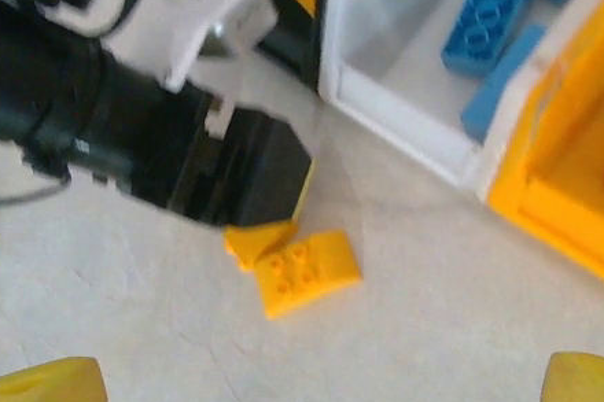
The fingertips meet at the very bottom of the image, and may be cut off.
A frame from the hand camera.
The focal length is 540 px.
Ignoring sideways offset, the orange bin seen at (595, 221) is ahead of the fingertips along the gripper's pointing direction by 13.2 centimeters.
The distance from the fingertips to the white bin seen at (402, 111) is 21.2 centimeters.
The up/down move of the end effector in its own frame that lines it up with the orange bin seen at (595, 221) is 4.6 centimeters down.
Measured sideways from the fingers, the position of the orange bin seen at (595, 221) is 11.9 centimeters right.
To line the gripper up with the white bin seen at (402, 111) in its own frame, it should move 4.5 centimeters right and 2.2 centimeters down.
